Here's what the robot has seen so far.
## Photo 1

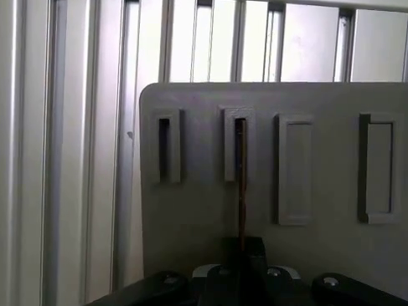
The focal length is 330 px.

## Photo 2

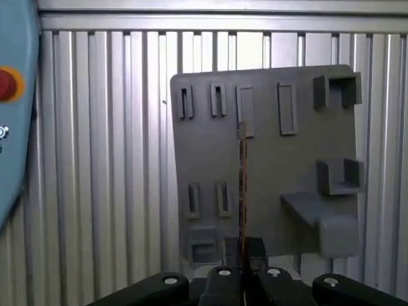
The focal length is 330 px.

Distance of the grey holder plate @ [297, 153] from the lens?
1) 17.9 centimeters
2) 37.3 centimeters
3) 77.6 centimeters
2

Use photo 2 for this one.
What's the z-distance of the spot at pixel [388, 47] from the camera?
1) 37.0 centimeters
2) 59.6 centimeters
1

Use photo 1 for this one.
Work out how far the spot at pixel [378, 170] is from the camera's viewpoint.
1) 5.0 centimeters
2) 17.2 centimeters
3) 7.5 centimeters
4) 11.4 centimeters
2

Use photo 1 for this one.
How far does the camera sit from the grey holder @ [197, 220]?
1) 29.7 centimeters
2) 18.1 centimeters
2

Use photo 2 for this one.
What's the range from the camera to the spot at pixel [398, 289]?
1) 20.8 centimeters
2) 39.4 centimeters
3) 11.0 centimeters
2

